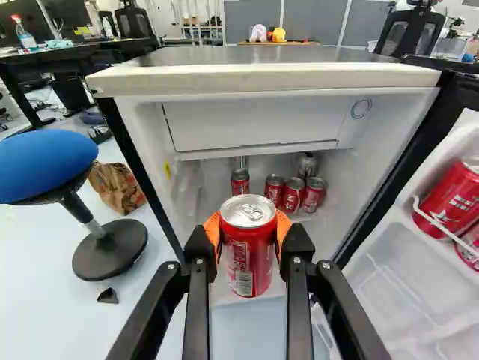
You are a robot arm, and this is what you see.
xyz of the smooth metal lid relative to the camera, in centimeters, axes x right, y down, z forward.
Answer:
-0.2, 2.3, 17.9
